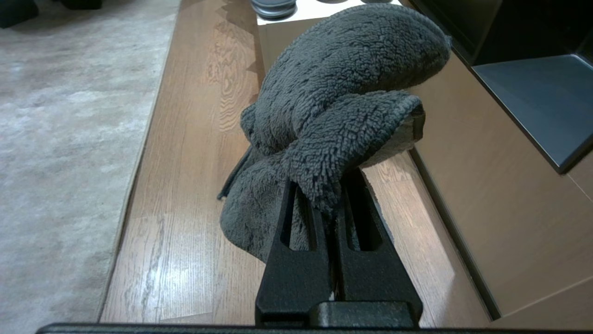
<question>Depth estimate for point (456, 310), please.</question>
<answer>Approximately 676 mm</answer>
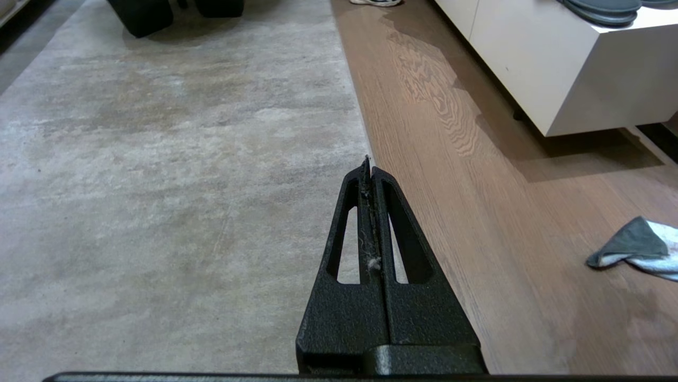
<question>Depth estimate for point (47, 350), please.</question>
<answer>Approximately 730 mm</answer>
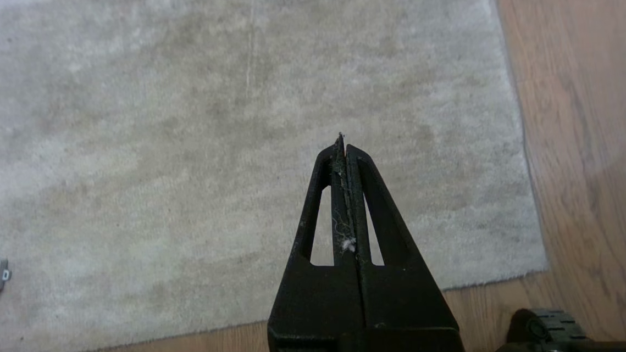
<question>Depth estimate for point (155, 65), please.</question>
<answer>Approximately 647 mm</answer>
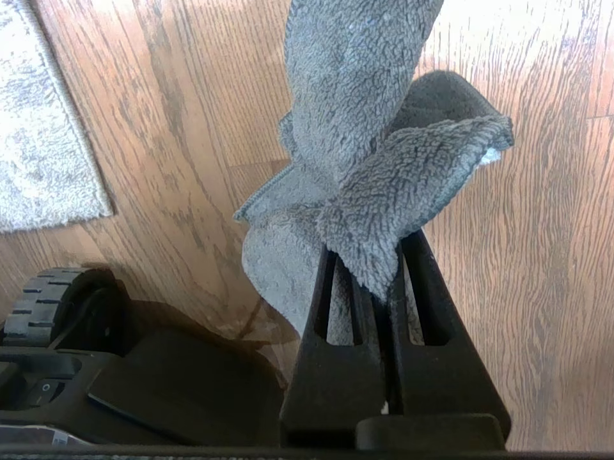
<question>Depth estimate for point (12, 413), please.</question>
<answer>Approximately 316 mm</answer>
